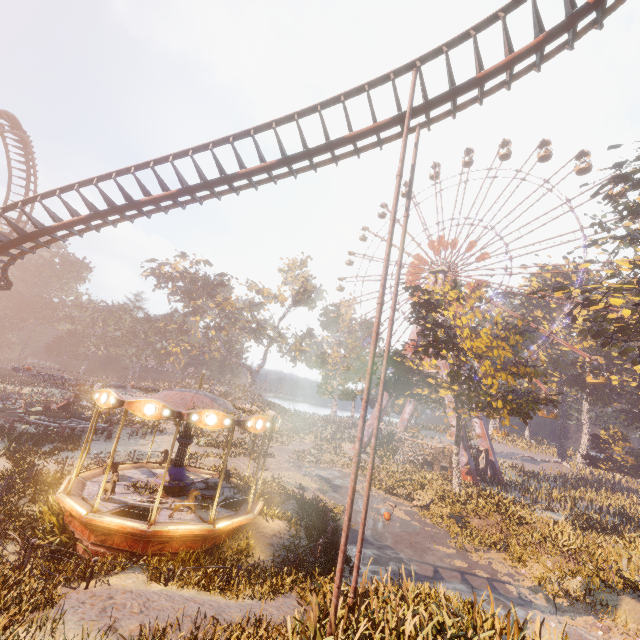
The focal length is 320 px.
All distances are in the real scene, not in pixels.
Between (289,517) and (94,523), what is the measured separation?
771cm

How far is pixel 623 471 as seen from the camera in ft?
134

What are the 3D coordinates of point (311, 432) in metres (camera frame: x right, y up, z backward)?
(-1.25, -16.49, -46.91)

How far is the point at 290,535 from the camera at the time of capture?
12812 millimetres

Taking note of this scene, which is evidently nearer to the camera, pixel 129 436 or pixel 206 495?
pixel 206 495

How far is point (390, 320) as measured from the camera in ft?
34.3

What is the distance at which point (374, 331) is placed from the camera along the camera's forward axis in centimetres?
837

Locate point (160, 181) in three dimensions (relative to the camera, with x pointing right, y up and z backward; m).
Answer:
(-6.65, 5.77, -13.34)

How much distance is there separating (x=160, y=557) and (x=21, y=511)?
6972 millimetres

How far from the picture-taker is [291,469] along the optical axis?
89.1ft

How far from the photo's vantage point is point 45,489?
14.6m

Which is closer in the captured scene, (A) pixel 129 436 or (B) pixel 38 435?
(B) pixel 38 435

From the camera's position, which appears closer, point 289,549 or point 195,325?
point 289,549

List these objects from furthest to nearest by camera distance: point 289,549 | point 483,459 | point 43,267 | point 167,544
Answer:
point 43,267
point 483,459
point 289,549
point 167,544

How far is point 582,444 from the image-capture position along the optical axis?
59281 millimetres

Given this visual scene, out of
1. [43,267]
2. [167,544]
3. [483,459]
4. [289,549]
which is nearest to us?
[167,544]

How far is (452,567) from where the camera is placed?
51.5 feet

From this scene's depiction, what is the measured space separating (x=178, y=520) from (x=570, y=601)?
655 inches

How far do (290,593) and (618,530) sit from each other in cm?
2812

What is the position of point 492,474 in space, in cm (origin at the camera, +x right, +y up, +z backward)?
(2123, -1901, -3938)

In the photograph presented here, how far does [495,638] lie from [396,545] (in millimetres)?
10749

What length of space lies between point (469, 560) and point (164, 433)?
27.2 meters

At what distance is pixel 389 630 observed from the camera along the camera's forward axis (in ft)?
23.9
